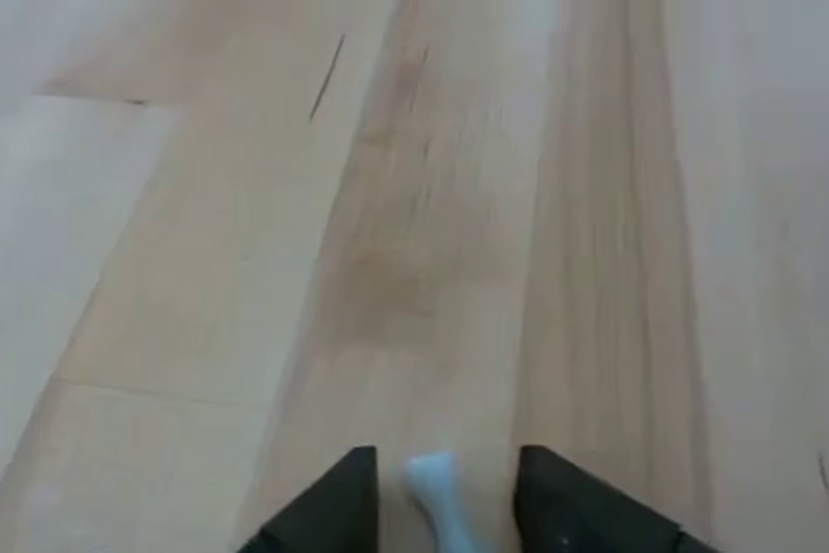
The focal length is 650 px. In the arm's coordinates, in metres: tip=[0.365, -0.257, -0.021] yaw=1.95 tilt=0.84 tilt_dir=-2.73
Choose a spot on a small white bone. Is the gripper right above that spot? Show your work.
Small white bone: at (452, 540)
Spot straight below the gripper: (452, 478)
Offset right in the image ~ -0.001 m
Offset up in the image ~ -0.014 m
Image right, in the arm's axes = (cos(yaw), sin(yaw)) = (cos(1.95), sin(1.95)) = (-0.370, 0.929)
Image up, in the arm's axes = (-sin(yaw), cos(yaw)) = (-0.929, -0.370)
Move = offset right * image right + offset up * image up = -0.001 * (-0.370, 0.929) + (-0.014) * (-0.929, -0.370) = (0.013, 0.004) m
Target = tip + move = (0.365, -0.257) + (0.013, 0.004) = (0.378, -0.253) m
Distance to move = sqrt(0.013**2 + 0.004**2) = 0.014 m
Lined up (within 0.02 m)? 0.014 < 0.02, so yes
